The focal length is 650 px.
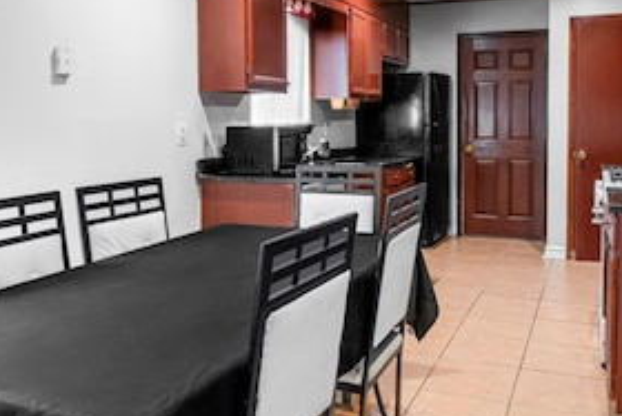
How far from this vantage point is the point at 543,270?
5.02 meters

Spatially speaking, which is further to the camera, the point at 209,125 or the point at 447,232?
the point at 447,232

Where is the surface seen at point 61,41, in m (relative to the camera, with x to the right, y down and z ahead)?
(-1.07, -0.73, 2.84)

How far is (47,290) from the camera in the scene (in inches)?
78.0

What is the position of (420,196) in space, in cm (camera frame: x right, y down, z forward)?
(39, -4, 225)

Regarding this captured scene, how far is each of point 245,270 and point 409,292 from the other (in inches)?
25.5

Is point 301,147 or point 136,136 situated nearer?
point 136,136

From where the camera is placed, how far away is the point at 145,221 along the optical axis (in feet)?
9.29

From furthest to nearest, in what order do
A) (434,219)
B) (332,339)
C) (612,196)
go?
(434,219) > (612,196) > (332,339)

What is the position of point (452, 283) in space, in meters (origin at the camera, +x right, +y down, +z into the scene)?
(1.04, 0.54, 4.68)

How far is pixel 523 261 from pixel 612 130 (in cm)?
131

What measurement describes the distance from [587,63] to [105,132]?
3888mm

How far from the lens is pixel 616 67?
16.5 feet

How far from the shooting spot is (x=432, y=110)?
5.76 meters

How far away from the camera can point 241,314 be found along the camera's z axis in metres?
1.71

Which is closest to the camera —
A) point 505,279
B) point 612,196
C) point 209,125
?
point 612,196

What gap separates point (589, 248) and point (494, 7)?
243 centimetres

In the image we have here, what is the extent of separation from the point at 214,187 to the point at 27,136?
4.15 ft

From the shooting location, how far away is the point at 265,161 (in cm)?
385

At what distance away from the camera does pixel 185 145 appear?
372cm

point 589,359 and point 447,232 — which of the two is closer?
point 589,359

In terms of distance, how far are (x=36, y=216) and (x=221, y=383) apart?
129 centimetres

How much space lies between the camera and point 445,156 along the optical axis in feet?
20.2
